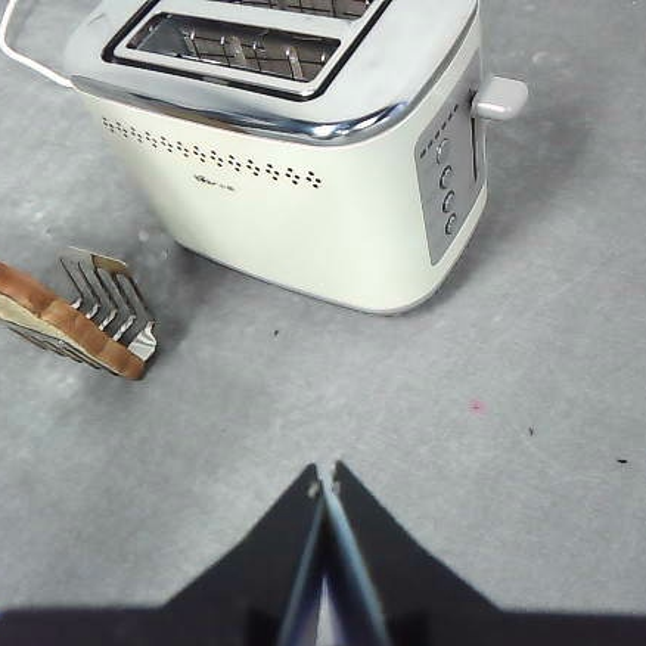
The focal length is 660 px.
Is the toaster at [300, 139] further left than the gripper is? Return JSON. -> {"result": true}
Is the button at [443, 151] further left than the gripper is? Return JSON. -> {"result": false}
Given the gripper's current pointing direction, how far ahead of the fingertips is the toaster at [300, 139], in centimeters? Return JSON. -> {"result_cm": 25}
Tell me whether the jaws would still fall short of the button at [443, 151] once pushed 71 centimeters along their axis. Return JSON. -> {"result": false}
